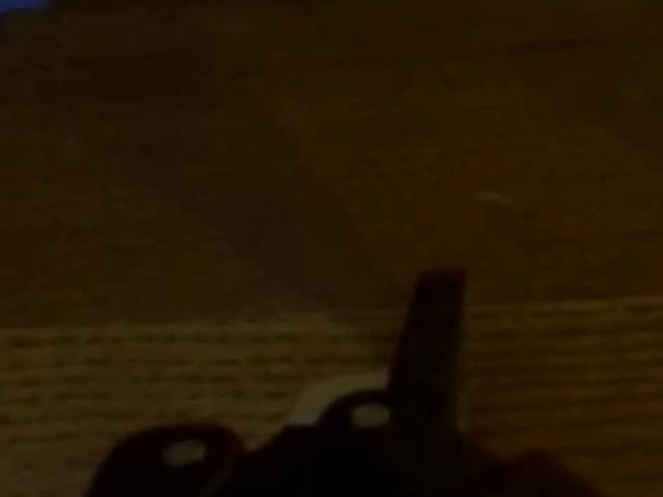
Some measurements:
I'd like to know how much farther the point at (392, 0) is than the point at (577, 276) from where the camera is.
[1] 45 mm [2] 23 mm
[1]
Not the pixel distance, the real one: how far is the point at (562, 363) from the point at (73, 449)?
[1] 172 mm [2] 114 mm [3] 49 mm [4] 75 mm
[4]
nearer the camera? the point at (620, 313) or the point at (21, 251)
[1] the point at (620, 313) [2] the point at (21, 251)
[1]
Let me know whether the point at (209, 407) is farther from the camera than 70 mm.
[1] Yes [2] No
[1]
